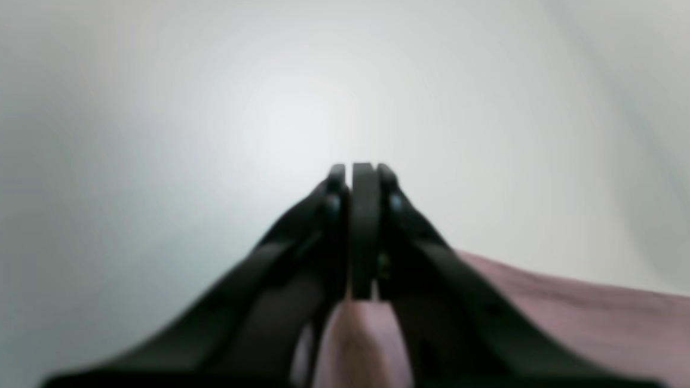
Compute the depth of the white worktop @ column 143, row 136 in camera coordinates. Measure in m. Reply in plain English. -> The range from the camera to the white worktop @ column 143, row 136 is 0.127 metres.
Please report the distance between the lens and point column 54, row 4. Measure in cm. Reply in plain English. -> The camera is separated from point column 54, row 4 by 13.0 centimetres.
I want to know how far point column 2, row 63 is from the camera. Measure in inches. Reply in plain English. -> The camera sees point column 2, row 63 at a depth of 4.8 inches.
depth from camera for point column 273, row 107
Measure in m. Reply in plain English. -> The z-distance from the camera to point column 273, row 107 is 0.142 metres.
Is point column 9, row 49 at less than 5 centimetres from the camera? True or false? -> False.
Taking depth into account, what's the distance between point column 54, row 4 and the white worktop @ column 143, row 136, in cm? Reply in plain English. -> The white worktop @ column 143, row 136 lies at a distance from point column 54, row 4 of about 6.4 centimetres.
